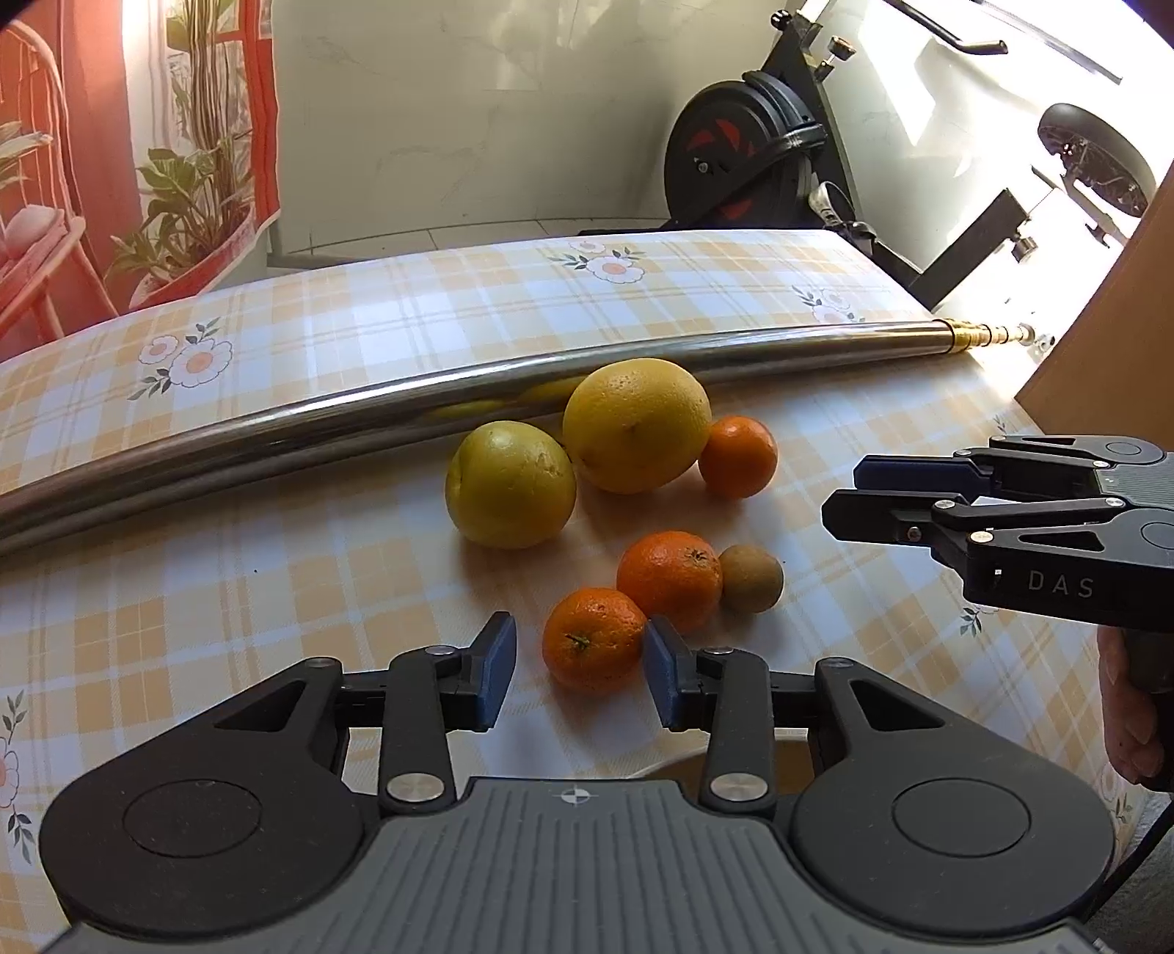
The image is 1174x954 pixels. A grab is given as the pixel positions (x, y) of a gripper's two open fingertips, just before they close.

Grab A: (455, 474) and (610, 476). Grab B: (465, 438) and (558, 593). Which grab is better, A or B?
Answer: B

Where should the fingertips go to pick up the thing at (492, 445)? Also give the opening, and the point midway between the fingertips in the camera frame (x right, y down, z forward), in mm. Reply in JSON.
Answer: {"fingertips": [[424, 506], [588, 506]], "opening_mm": 62, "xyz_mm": [-26, 3, 204]}

